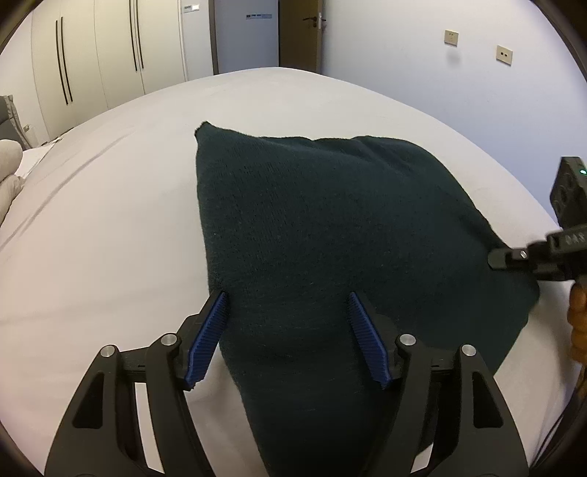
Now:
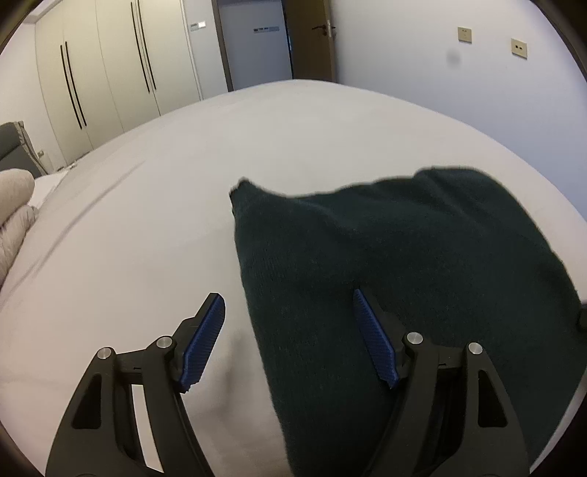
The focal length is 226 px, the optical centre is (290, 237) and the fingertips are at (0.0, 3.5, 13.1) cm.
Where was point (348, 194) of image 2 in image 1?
[291, 143]
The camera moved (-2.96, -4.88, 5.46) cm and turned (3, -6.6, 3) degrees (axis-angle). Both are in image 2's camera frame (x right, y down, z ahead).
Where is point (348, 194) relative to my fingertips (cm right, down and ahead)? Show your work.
Match in image 1: (291, 143)
Lens distortion: too large to triangulate
Depth by eye ≈ 17.7 cm
Right of the camera ≈ 4.7 cm
Down from the camera ≈ -3.5 cm
From the fingertips = (right, down, depth) - fingertips = (4.7, -3.5, 17.7) - (0.0, 3.5, 13.1) = (4.7, -7.0, 4.6) cm
Between the fingers? no
